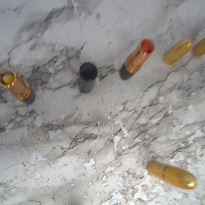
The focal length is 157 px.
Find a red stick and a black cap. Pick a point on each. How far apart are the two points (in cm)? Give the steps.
Red stick: pixel (136, 58), depth ≈ 16.4 cm
Black cap: pixel (88, 77), depth ≈ 16.3 cm
Gap in the image plane ≈ 5.4 cm
Depth gap = 16.4 - 16.3 = 0.1 cm
Total distance = √(gap in the image plane² + depth gap²) = √(5.4² + 0.1²) = 5.4 cm
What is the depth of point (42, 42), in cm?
20.6
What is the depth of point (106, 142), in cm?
20.8
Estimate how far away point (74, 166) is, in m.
0.202
